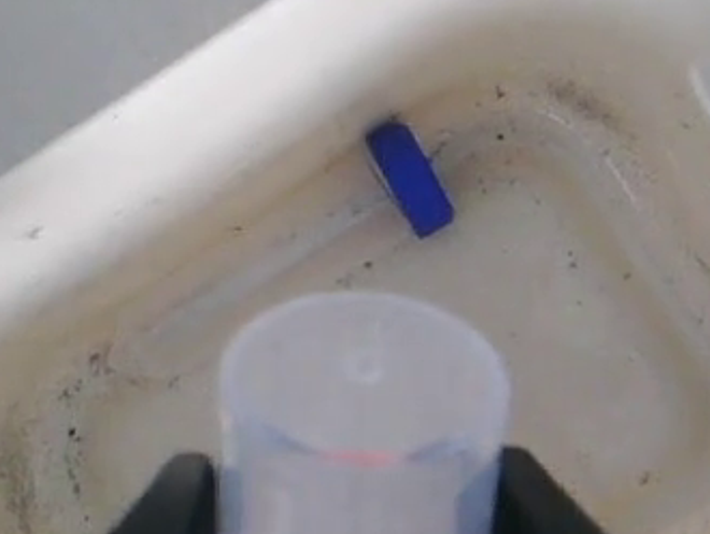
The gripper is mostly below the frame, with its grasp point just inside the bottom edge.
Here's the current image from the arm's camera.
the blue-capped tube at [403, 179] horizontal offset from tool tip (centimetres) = 1.8 to the right
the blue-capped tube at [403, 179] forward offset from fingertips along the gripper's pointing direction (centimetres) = 19.9
